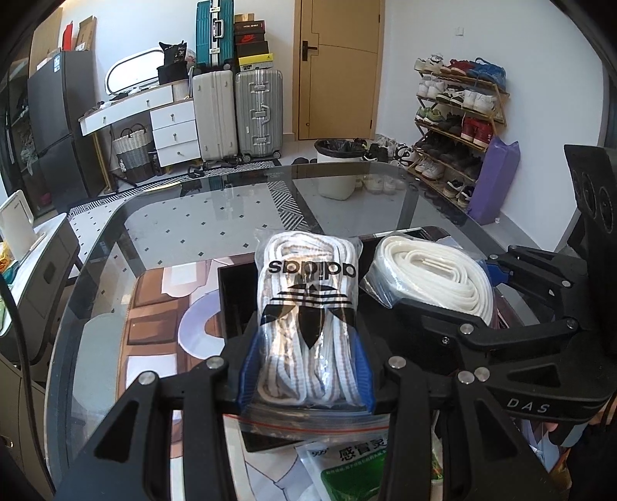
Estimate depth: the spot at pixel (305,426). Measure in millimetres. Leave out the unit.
82
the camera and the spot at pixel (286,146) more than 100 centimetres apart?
yes
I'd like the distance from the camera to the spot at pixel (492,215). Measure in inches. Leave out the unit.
45.9
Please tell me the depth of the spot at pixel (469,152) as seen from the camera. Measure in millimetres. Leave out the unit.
1226
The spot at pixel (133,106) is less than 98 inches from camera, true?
yes
